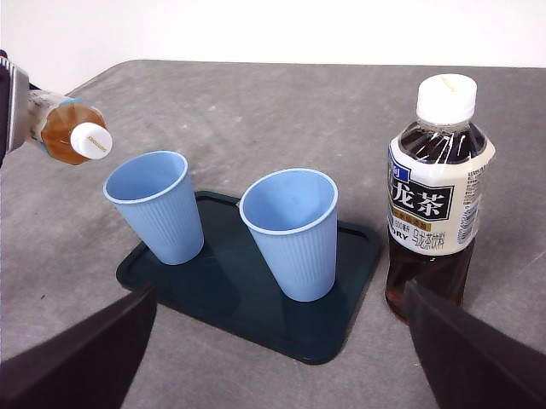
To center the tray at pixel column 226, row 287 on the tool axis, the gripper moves 0.055 meters left and 0.150 meters down.
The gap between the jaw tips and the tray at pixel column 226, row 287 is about 0.280 meters.
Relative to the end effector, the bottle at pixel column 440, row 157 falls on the right.
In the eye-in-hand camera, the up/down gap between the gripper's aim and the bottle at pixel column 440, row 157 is 0.017 meters up.
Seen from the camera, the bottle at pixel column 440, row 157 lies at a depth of 0.219 meters.
